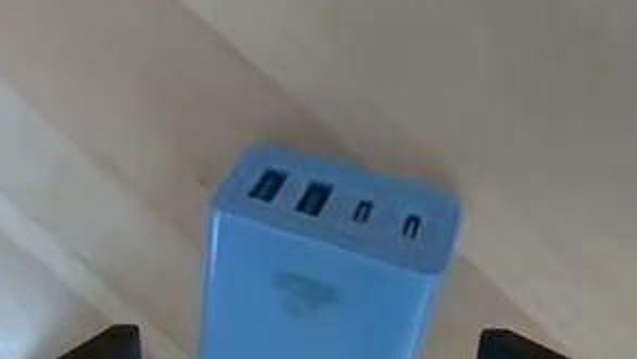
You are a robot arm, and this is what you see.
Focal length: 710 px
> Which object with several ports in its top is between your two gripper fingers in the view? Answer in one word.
Charger
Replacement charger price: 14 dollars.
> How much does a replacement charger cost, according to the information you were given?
14 dollars
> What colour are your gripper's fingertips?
My gripper's fingertips are black.
> Quick one: depth of point 5,172? No need to be exact.
180 mm
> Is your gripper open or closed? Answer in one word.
Open
